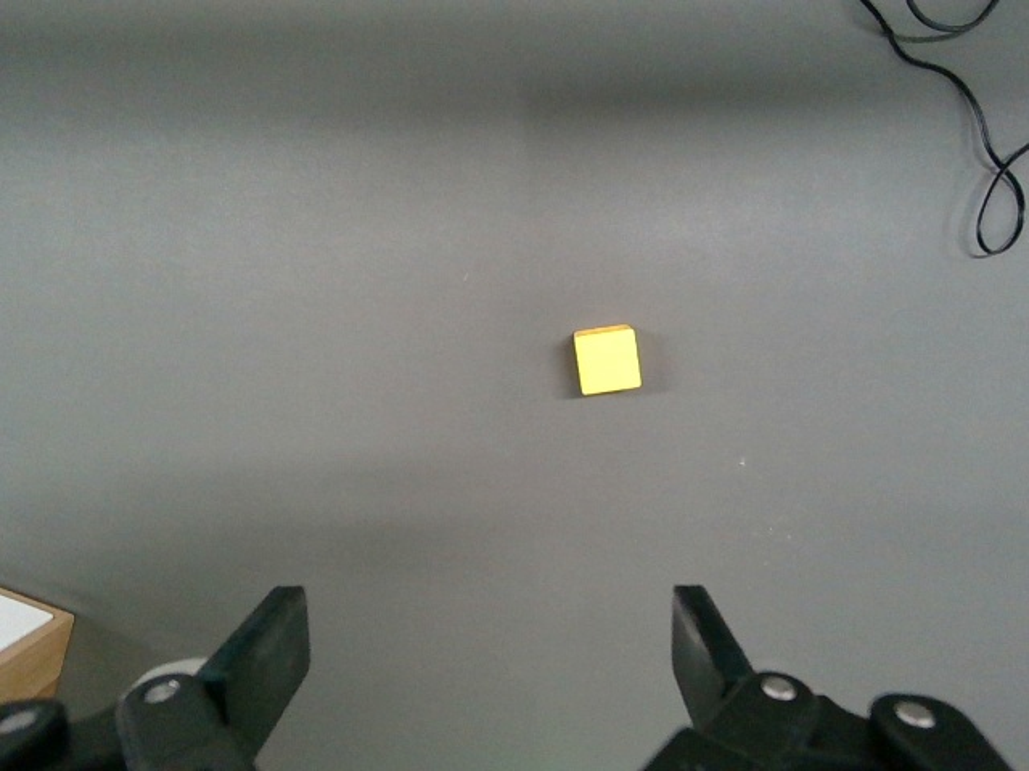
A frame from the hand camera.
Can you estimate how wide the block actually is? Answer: Approx. 55 mm.
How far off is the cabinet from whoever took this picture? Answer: Approx. 606 mm.
